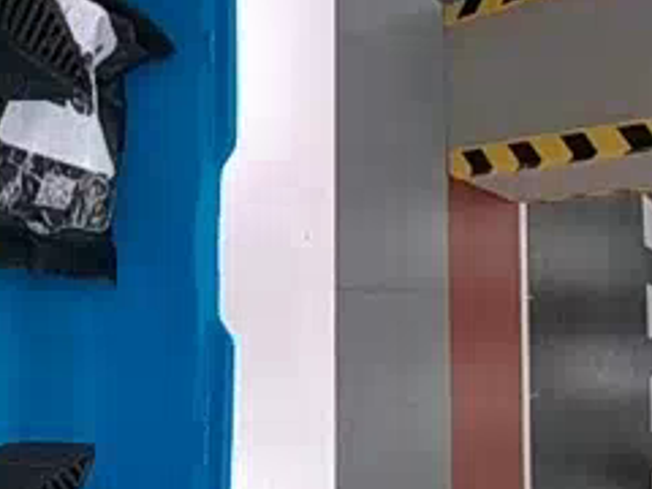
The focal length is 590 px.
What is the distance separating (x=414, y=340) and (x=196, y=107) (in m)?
1.90

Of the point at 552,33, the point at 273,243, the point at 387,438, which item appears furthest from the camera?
the point at 552,33

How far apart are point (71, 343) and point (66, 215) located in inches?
2.71

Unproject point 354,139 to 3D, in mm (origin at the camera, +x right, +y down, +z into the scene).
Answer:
(88, -328, 1878)

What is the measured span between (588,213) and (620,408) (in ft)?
5.47

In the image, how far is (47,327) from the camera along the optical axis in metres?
0.28

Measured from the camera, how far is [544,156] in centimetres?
220.4

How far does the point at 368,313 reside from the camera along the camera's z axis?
186.5cm

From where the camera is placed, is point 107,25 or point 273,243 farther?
point 273,243

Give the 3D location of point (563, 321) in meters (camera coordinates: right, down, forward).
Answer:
(1.435, 0.473, 3.587)

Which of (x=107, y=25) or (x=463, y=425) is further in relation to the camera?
(x=463, y=425)

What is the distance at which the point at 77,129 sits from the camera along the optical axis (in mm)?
252

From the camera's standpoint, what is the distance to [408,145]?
7.099 feet

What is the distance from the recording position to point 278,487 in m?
0.40

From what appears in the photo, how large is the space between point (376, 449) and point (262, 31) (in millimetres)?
1655

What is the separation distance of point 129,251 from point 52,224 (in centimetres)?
4.2

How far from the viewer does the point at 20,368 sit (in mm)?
277

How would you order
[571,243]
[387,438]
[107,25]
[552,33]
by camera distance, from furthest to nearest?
[571,243], [552,33], [387,438], [107,25]

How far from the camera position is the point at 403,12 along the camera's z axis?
7.226 feet

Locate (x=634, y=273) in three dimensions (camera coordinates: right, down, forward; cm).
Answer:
(283.3, 26.8, 547.7)

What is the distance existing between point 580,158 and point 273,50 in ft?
6.48

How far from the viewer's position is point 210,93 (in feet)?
0.90

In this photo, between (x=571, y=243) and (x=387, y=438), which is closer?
(x=387, y=438)
